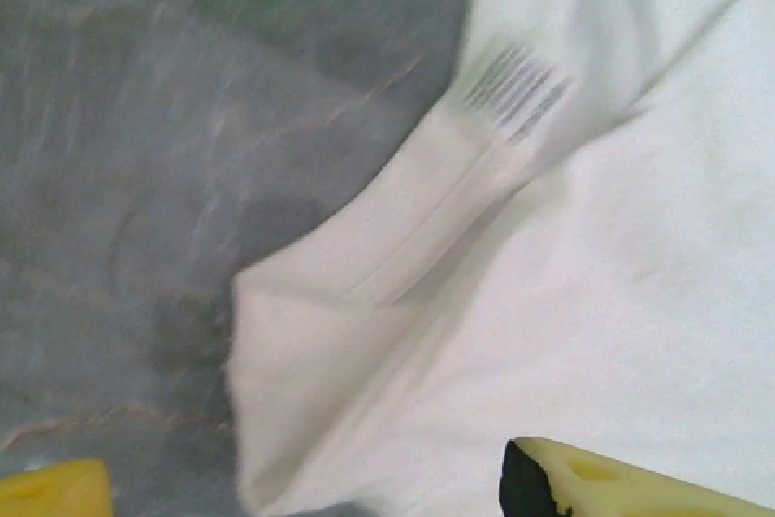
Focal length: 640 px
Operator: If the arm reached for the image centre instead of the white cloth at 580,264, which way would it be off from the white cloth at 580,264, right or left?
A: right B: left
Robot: B
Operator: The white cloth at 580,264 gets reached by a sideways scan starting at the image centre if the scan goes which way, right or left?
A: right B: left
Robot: A
